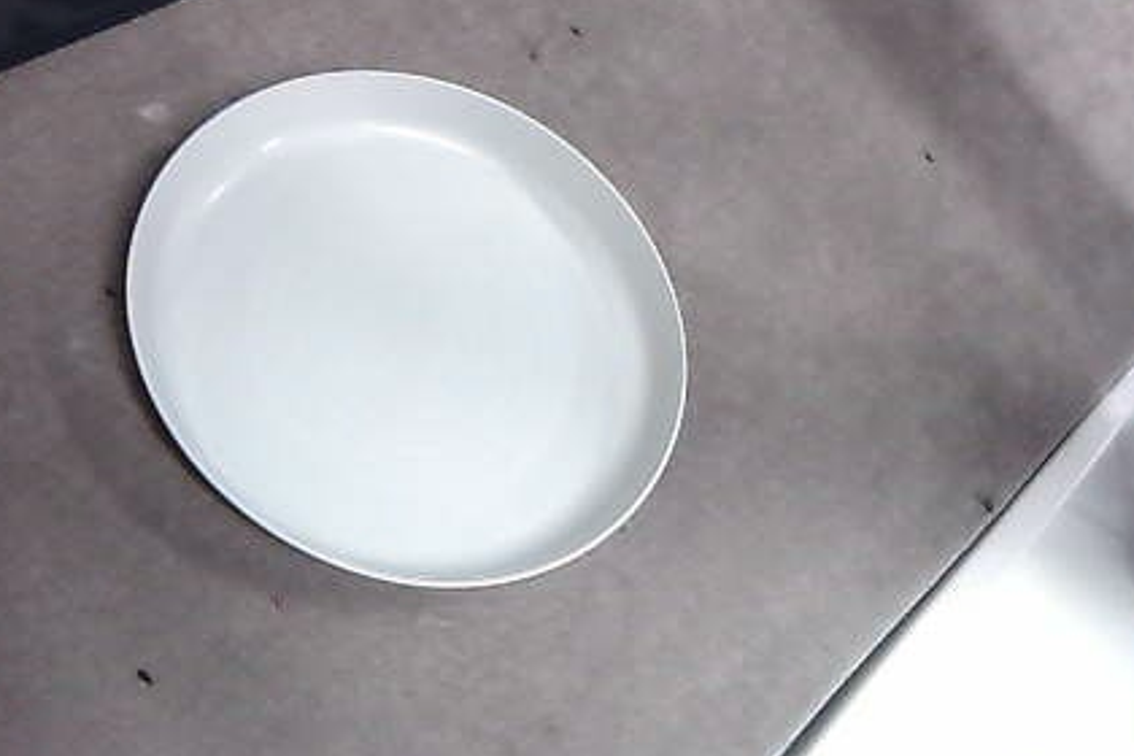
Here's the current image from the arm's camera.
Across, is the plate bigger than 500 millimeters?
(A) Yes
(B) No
(B) No
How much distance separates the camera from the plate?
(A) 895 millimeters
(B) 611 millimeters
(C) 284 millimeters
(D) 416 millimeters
(D) 416 millimeters
